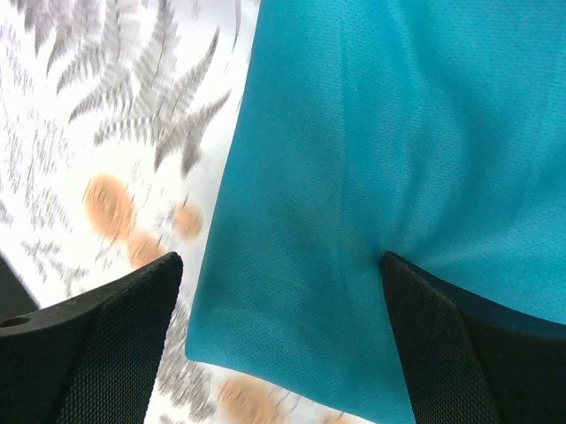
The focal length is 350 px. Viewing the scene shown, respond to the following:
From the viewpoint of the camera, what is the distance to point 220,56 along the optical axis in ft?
0.534

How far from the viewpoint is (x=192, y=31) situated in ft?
0.542

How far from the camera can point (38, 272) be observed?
247 mm

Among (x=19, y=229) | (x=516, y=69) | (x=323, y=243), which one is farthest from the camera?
(x=19, y=229)

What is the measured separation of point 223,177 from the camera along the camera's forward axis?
160 millimetres

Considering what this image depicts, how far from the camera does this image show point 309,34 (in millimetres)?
137

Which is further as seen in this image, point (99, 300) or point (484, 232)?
point (484, 232)

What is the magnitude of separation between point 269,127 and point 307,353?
102mm

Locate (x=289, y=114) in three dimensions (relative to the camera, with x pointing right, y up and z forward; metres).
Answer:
(0.003, 0.043, 0.146)

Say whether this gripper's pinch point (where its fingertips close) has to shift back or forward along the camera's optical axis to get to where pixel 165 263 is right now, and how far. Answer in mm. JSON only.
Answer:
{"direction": "back", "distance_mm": 19}

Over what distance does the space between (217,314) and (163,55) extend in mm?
131

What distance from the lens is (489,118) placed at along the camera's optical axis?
0.123 metres

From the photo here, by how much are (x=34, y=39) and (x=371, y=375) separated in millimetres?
259

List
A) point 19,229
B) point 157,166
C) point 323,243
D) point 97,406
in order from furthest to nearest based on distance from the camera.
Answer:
point 19,229 → point 157,166 → point 323,243 → point 97,406

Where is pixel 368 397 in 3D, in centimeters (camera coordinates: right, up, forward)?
(3.8, -8.1, 15.3)

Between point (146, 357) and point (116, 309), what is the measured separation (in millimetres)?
29

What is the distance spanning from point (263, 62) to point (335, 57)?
1.20 inches

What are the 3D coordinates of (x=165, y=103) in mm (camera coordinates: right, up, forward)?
(-61, 58, 179)

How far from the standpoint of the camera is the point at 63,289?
24.1 centimetres

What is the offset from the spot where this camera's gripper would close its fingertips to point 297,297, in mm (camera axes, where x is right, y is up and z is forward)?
(8, -17, 6)

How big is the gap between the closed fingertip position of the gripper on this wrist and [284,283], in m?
0.013

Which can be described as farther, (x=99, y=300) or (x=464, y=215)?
(x=464, y=215)

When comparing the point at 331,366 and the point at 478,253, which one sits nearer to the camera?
the point at 478,253

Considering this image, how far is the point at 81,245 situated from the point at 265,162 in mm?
149

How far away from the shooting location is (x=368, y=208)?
0.143 meters

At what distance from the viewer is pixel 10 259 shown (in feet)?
0.838

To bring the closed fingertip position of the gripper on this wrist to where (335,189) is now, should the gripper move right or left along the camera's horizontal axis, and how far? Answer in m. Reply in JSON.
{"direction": "right", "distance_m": 0.023}
